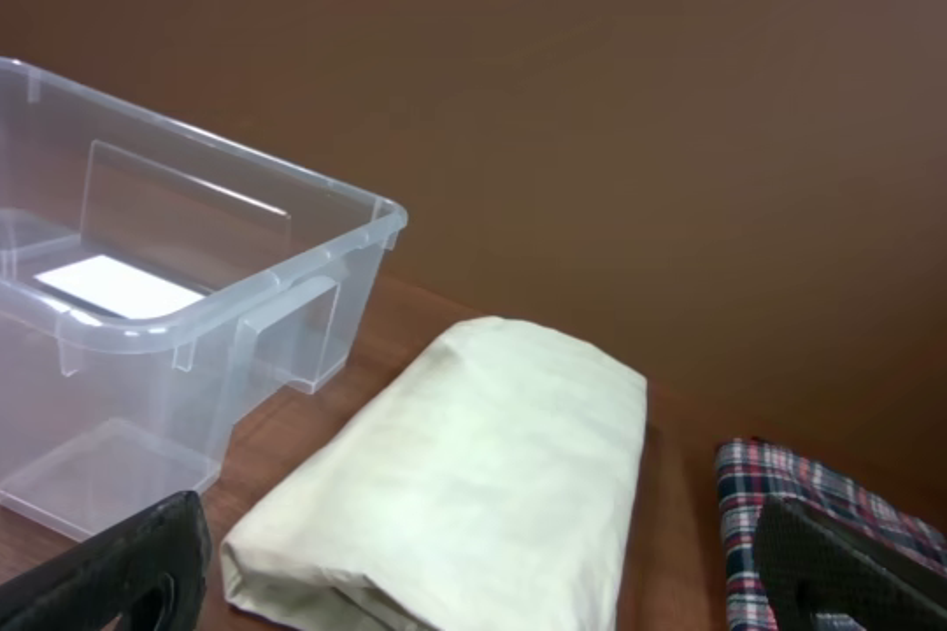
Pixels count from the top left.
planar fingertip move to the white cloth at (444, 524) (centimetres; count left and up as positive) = 2.7, -14.7
